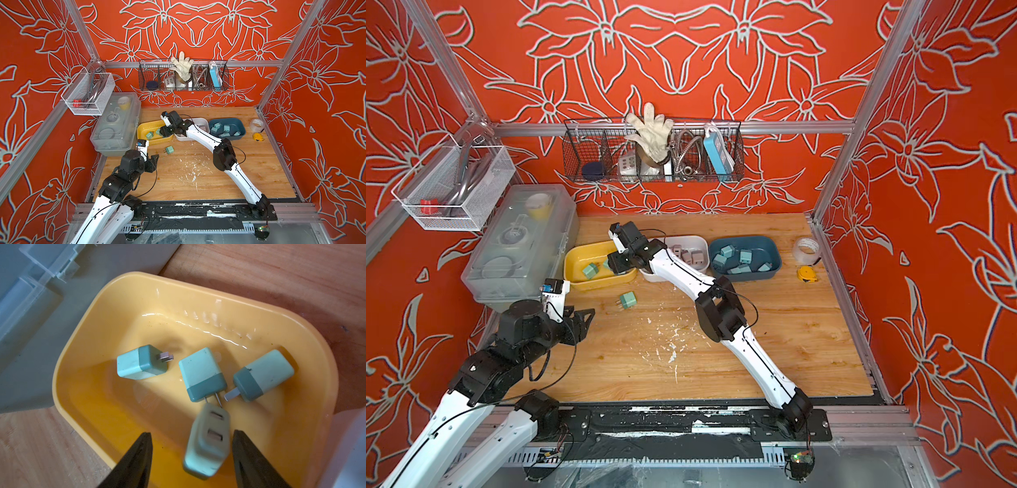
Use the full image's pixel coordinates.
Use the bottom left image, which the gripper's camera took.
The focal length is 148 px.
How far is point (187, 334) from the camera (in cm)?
20.3
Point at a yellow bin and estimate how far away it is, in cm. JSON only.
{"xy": [76, 354], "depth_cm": 17.9}
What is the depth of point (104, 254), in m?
0.176
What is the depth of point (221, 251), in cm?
23.1
